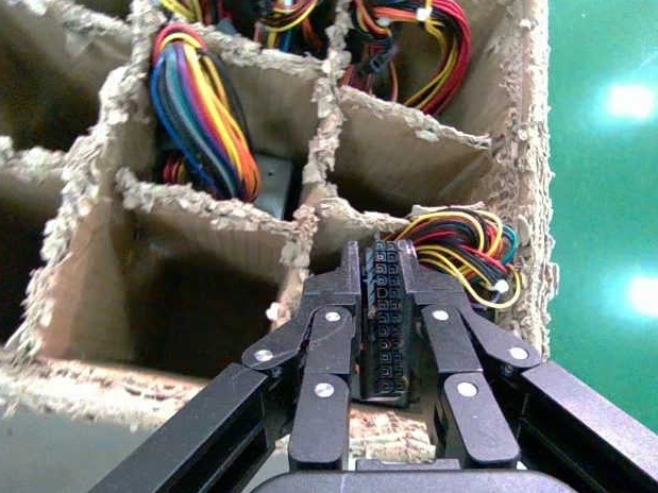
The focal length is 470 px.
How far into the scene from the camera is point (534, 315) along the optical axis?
0.20 metres

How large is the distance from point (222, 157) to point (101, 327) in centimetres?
10.9

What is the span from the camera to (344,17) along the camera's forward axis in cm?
26.4

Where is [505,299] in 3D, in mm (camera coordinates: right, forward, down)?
(83, 214, 25)

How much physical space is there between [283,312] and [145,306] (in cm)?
15.8

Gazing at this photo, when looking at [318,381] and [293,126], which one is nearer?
[318,381]

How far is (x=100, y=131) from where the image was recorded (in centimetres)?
19.6

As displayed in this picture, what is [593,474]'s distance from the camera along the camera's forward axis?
0.08 m

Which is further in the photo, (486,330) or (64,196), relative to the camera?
(64,196)

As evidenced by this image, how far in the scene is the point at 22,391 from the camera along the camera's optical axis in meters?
0.16

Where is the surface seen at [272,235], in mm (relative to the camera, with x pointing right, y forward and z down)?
(-26, 217, -5)

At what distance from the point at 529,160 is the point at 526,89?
0.04m

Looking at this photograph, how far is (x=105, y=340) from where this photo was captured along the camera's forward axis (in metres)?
0.25

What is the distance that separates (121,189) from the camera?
0.694 ft

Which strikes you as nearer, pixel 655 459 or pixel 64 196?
pixel 655 459

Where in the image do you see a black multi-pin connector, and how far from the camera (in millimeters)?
(384, 317), 142 millimeters

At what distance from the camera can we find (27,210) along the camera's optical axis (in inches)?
10.33

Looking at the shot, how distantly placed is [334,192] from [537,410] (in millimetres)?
162
